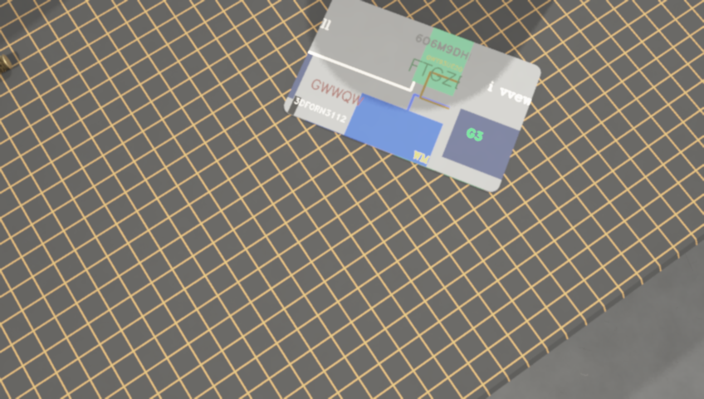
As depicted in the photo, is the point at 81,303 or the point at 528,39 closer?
the point at 81,303

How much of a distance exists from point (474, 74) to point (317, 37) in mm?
62

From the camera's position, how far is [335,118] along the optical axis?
0.24 metres

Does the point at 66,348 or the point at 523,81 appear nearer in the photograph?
the point at 66,348

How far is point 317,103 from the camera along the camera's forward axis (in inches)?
9.68

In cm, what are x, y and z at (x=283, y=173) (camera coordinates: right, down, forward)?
(-2.5, -1.0, 24.0)

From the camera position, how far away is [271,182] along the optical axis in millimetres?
240

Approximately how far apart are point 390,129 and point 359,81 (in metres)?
0.02

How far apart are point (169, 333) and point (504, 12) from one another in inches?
6.89

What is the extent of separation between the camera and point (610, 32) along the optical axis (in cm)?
25.3

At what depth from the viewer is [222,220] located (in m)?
0.24

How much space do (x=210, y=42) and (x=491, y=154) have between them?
0.381 feet

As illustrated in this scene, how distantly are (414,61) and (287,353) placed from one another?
4.68 inches

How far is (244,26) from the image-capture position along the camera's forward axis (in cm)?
25.4

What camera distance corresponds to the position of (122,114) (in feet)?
0.81

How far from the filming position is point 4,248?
23.4cm

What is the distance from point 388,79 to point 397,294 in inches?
3.21

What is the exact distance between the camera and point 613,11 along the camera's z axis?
25.6 centimetres

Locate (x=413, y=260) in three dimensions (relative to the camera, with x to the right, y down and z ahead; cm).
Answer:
(2.2, 2.2, 23.3)

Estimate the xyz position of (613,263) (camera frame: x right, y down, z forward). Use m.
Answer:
(0.093, 0.023, 0.232)
